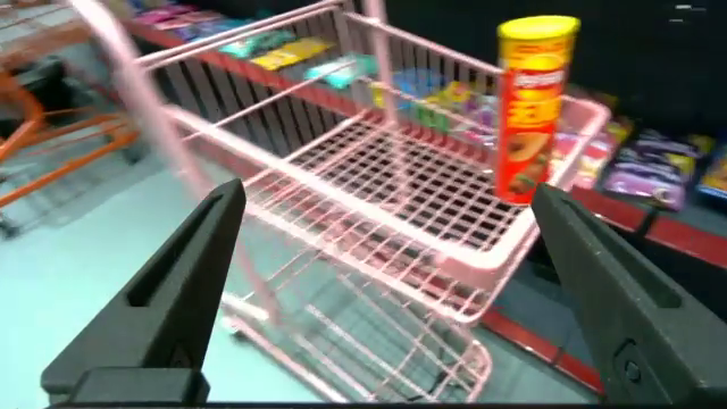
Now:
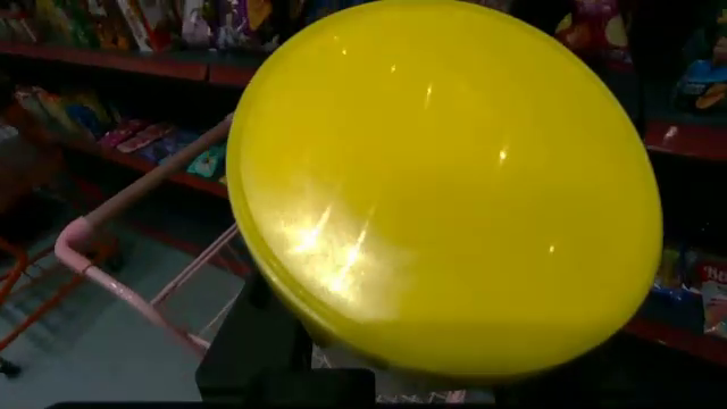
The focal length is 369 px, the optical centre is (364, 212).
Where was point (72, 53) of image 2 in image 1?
out of view
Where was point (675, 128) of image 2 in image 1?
out of view
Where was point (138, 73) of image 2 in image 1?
out of view
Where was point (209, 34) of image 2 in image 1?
out of view
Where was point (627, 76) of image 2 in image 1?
out of view
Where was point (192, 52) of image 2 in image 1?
out of view
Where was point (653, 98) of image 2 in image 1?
out of view
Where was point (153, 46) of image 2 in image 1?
out of view
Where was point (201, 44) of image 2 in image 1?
out of view
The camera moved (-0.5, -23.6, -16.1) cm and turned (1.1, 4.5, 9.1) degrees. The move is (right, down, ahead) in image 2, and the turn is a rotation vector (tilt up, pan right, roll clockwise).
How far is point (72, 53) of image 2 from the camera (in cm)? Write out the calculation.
In image 1: out of view, so can't triangulate
Depth ≈ 124.4 cm
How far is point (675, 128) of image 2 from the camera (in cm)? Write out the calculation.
In image 1: out of view, so can't triangulate
Depth ≈ 50.8 cm
